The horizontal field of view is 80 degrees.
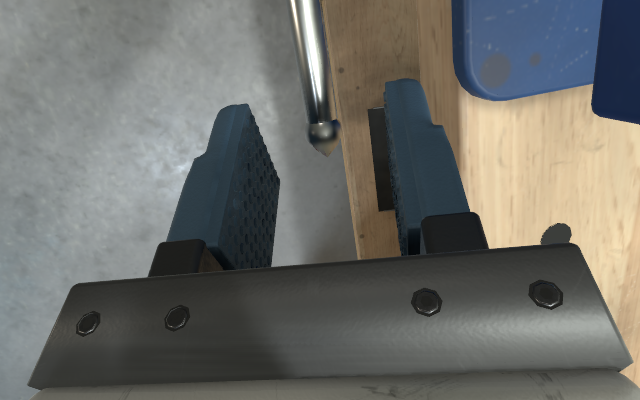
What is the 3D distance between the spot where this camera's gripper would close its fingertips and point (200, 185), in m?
0.049

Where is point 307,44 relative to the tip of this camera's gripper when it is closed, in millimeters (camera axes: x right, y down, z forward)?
(-5, -24, -18)

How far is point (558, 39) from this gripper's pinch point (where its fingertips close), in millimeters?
113

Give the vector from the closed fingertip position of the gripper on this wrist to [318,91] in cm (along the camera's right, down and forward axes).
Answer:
(-0.2, -1.2, -1.3)

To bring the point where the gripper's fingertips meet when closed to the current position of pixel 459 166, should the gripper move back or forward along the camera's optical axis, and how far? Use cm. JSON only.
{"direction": "forward", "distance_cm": 6.4}

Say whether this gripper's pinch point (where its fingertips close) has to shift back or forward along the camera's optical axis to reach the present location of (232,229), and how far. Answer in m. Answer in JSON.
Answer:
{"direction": "back", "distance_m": 0.036}

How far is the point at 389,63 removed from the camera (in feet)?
2.589

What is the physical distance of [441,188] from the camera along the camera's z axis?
83 mm

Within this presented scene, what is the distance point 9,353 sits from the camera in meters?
1.164

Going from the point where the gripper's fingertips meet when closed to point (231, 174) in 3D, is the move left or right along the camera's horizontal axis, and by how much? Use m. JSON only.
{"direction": "left", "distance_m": 0.025}

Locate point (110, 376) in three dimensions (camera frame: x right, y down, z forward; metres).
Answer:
(-0.035, 0.029, 0.064)

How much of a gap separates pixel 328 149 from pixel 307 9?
0.041 metres

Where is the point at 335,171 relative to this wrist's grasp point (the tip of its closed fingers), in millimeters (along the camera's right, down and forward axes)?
(43, -62, 987)

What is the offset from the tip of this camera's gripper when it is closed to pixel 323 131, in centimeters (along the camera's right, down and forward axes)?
(-0.1, -0.1, -0.9)

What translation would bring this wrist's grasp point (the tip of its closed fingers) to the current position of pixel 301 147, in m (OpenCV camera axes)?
(-0.054, -0.126, 0.946)

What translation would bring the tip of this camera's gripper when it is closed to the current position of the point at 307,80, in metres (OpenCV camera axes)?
(-0.006, -0.015, -0.013)

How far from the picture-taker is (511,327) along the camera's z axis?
57 mm

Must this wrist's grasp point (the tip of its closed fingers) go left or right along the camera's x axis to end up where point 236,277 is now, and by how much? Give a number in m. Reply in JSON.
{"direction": "left", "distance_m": 0.017}
